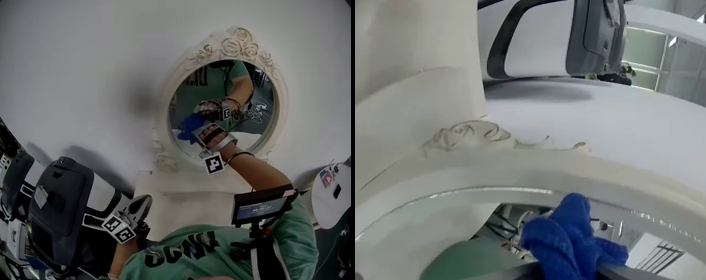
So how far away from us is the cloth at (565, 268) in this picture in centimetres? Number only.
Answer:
6.6
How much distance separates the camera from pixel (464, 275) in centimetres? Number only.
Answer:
40.1
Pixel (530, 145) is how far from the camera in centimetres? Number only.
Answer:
24.4
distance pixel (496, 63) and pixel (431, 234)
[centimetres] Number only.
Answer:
67.5
